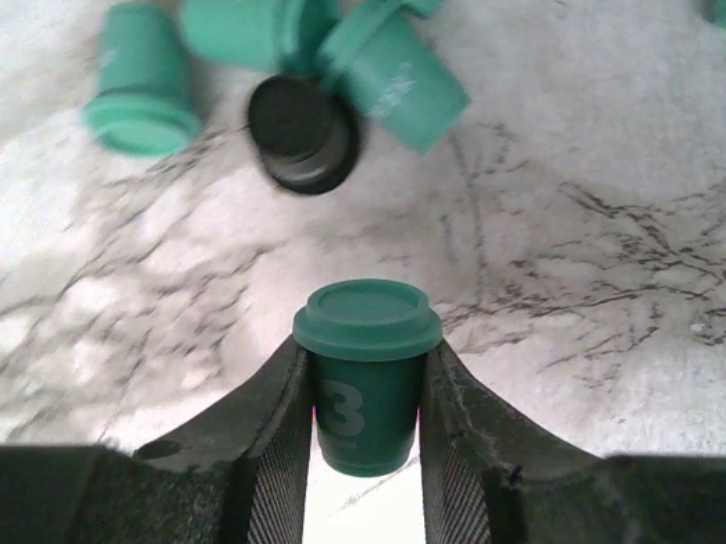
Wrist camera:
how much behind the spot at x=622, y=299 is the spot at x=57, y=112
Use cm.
It's 2.8 cm farther away.
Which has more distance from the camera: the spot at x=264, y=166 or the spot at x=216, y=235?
My answer is the spot at x=216, y=235.
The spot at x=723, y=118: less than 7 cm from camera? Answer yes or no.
No
